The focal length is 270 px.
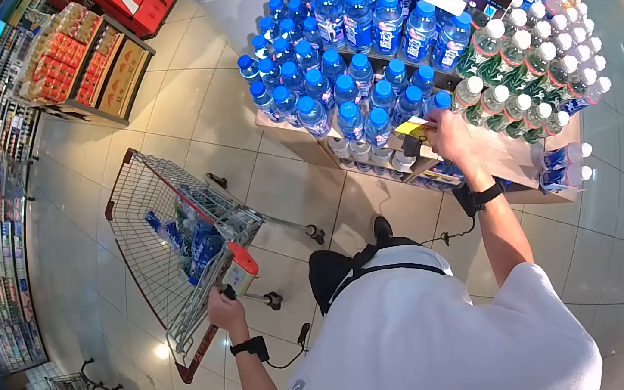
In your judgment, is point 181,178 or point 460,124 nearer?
point 460,124

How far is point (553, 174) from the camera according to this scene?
551 millimetres

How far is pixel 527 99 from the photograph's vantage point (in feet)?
1.513

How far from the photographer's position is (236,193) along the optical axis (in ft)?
5.454

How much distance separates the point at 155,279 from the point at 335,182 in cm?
108.7

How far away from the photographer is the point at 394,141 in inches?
29.42

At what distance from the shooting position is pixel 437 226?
1361mm

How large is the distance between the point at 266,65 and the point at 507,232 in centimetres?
67.7

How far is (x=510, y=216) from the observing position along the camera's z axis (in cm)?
36.5

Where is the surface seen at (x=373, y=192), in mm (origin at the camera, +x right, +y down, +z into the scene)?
(347, -12, 1473)

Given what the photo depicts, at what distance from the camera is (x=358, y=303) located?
1.290ft

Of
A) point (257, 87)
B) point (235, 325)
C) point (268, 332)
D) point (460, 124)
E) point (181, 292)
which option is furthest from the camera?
point (268, 332)

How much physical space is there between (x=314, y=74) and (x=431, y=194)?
108.3cm

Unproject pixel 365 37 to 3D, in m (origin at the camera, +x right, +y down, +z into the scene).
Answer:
(0.123, -0.396, 0.567)

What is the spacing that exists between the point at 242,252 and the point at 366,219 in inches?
38.28

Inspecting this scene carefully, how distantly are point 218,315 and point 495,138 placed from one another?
37.30 inches

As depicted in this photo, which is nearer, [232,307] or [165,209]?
[232,307]

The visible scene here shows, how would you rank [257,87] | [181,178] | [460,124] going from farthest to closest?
1. [181,178]
2. [257,87]
3. [460,124]

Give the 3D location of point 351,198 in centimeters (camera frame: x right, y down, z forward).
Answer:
(22.2, 2.1, 148.7)

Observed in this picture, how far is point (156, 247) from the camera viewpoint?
1.106m

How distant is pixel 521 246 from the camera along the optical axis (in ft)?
1.145

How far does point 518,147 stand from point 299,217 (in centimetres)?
120.9
